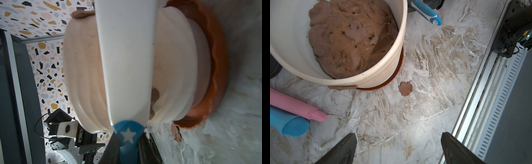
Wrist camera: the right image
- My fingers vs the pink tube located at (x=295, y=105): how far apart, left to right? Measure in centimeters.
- I'd say 27.9 cm to the left.
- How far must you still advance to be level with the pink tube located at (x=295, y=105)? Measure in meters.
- 0.135 m or so.
